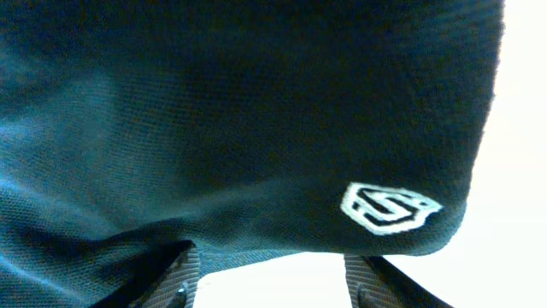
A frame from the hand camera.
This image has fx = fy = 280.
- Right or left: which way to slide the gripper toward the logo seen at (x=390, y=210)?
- right
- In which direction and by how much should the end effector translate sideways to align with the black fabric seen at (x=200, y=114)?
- 0.6 in left
